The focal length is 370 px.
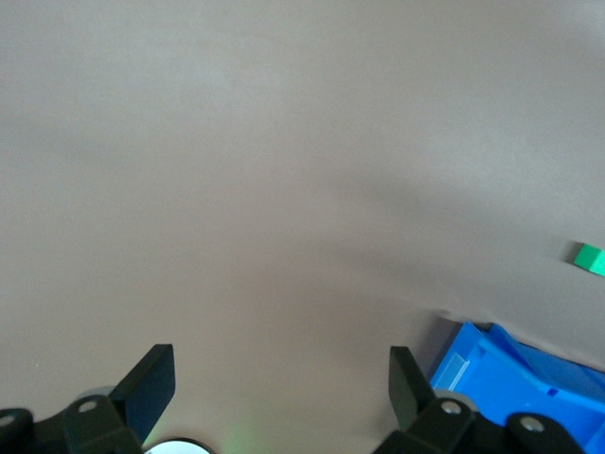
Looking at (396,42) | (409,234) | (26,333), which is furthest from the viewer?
(26,333)

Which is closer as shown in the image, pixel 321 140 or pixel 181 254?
pixel 321 140

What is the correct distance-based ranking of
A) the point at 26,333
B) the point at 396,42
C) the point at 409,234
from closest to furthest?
the point at 396,42 → the point at 409,234 → the point at 26,333

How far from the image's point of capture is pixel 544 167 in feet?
1.722

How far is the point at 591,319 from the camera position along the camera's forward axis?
59.3 centimetres

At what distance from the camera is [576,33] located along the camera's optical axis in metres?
0.473

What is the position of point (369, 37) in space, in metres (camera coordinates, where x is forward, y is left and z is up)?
(0.477, -0.084, 0.254)

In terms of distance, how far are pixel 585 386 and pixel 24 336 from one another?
883mm

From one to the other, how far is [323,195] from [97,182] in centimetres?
33.4

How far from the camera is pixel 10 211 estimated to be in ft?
1.807

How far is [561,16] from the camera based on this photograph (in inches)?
18.38

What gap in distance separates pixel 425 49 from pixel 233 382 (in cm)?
59.7

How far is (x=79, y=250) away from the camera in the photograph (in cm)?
56.8

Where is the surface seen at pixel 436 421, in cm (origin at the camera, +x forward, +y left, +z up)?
(9.9, -3.6, -5.2)

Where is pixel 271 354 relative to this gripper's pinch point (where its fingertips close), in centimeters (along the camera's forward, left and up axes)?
(45.3, 4.6, -14.6)

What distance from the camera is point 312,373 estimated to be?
627 millimetres

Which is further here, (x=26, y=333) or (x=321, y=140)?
(x=26, y=333)

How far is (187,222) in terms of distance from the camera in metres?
0.554

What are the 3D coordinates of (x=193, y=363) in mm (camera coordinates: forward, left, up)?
(624, 192, -227)

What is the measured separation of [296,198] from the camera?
1.782ft

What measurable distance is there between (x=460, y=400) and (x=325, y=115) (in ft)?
1.450

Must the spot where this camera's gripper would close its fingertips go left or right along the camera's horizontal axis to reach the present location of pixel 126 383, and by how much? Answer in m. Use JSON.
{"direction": "left", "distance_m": 0.048}

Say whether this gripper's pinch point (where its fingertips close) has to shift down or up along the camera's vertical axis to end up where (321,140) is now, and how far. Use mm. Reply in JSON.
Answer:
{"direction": "up", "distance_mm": 190}

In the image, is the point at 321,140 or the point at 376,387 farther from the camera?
the point at 376,387

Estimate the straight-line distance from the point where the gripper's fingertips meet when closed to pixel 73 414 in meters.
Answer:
0.084

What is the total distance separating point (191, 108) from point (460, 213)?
0.418 metres

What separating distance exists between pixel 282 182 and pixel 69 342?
0.456 meters
